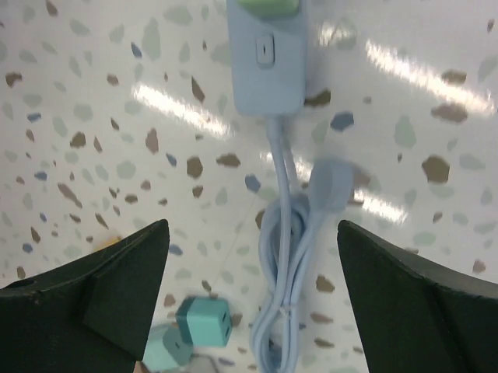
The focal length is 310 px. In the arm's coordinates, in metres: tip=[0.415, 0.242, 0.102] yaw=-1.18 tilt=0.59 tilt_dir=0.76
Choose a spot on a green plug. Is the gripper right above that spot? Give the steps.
Green plug: pixel (268, 12)
Where the gripper would land: (279, 180)
Offset right in the image ≈ -0.003 m
Offset up in the image ≈ 0.103 m
Image right, in the arm's axes = (cos(yaw), sin(yaw)) = (cos(-1.18), sin(-1.18)) = (0.381, -0.925)
Image up, in the arm's axes = (-sin(yaw), cos(yaw)) = (0.925, 0.381)
Move = offset right × image right + offset up × image up = -0.003 × (0.381, -0.925) + 0.103 × (0.925, 0.381) = (0.094, 0.042) m
New position = tip + move = (0.415, 0.242) + (0.094, 0.042) = (0.509, 0.284) m
Distance to move = √(0.094² + 0.042²) = 0.103 m
Lined up (within 0.02 m)? 0.103 ≥ 0.02, so no
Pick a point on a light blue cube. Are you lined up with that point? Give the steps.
Light blue cube: pixel (203, 318)
Where the gripper would land: (279, 180)
Offset right in the image ≈ -0.065 m
Offset up in the image ≈ -0.135 m
Image right, in the arm's axes = (cos(yaw), sin(yaw)) = (cos(-1.18), sin(-1.18)) = (0.381, -0.925)
Image up, in the arm's axes = (-sin(yaw), cos(yaw)) = (0.925, 0.381)
Move = offset right × image right + offset up × image up = -0.065 × (0.381, -0.925) + (-0.135) × (0.925, 0.381) = (-0.150, 0.009) m
New position = tip + move = (0.415, 0.242) + (-0.150, 0.009) = (0.265, 0.251) m
Distance to move = √((-0.150)² + 0.009²) = 0.150 m
Lined up (within 0.02 m)? 0.150 ≥ 0.02, so no
